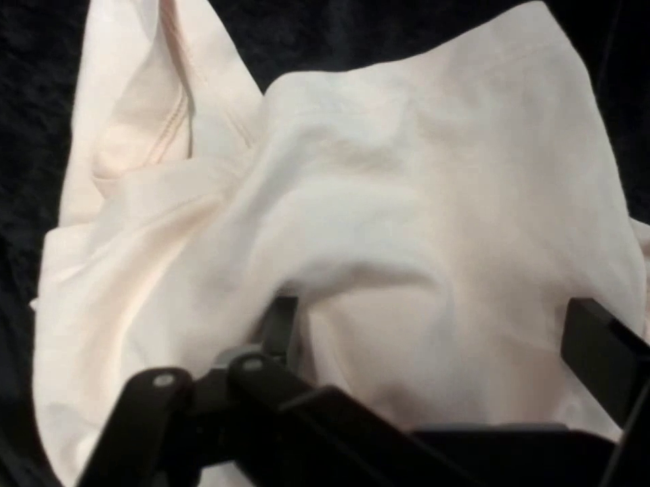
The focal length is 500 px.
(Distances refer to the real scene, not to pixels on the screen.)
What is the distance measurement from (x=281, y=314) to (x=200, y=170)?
0.198ft

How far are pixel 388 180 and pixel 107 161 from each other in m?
0.099

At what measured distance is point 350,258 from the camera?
15.8 centimetres

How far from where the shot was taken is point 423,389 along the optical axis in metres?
0.158

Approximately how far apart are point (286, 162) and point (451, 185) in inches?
2.28

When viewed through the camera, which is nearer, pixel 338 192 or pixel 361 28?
pixel 338 192

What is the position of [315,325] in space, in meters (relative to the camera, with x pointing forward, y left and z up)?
(0.161, 0.003, -0.026)

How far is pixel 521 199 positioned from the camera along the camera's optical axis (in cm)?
16.9

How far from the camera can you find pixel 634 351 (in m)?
0.122

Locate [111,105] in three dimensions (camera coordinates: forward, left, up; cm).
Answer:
(18.4, 7.8, 5.0)

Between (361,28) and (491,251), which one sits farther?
(361,28)

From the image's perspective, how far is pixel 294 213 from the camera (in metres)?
0.160

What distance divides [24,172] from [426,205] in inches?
6.19

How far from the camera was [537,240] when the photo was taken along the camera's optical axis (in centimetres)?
16.5

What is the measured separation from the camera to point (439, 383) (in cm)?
15.9

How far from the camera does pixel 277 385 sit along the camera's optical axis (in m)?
0.107

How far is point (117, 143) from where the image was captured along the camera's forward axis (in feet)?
0.588

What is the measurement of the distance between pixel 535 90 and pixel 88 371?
176mm

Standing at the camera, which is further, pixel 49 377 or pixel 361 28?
pixel 361 28

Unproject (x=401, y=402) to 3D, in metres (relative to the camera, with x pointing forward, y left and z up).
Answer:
(0.158, -0.024, -0.051)
